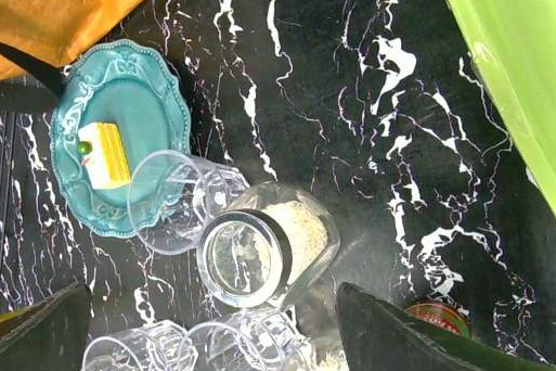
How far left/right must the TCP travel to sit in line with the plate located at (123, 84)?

Left: 0.101 m

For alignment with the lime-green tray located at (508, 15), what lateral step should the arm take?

Right: 0.194 m

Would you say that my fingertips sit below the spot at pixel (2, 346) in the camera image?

No

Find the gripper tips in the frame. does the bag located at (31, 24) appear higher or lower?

Higher

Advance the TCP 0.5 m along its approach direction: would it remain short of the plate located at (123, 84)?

No

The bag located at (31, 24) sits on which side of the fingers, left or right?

Left

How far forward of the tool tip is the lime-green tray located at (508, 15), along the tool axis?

0.211 m

